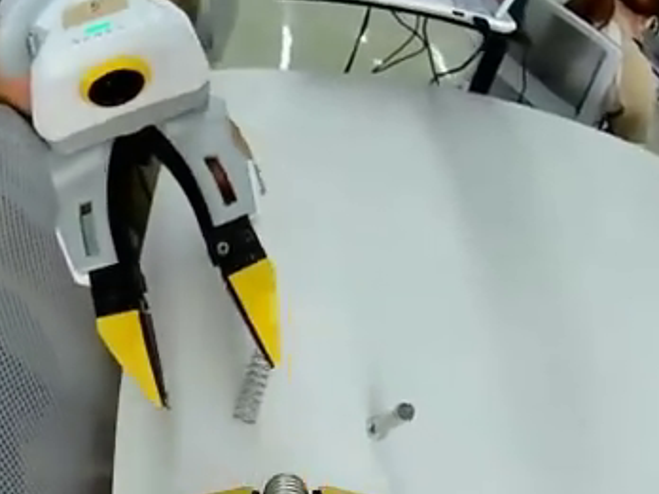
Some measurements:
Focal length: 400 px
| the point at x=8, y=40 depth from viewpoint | 10 cm. |
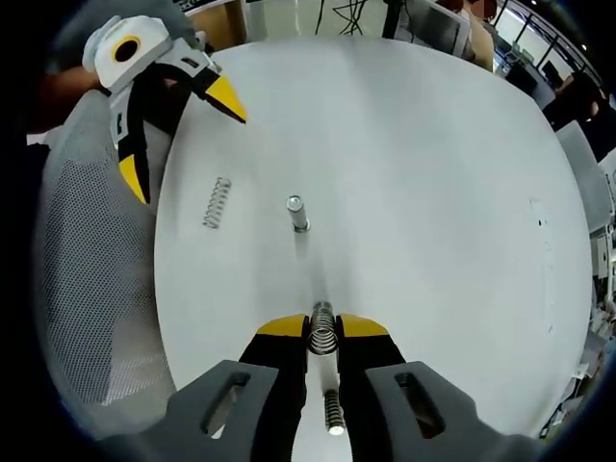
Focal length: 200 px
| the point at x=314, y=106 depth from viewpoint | 23 cm. |
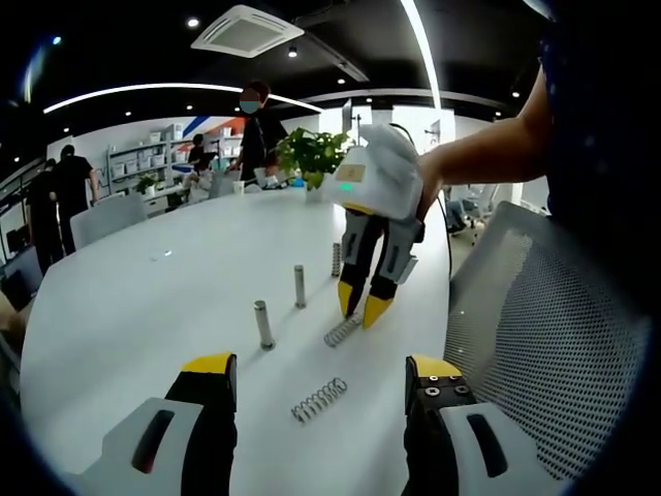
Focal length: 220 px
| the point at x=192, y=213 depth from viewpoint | 83 cm. |
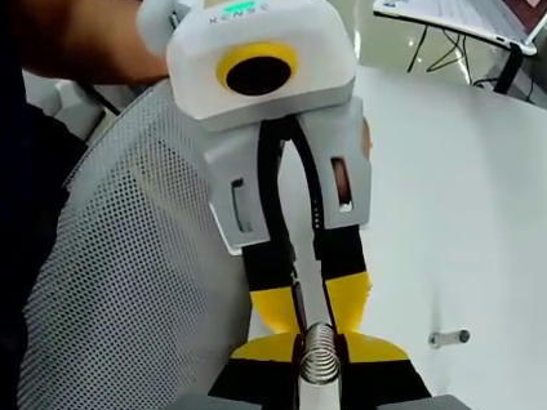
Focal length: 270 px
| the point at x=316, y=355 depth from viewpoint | 10 cm. |
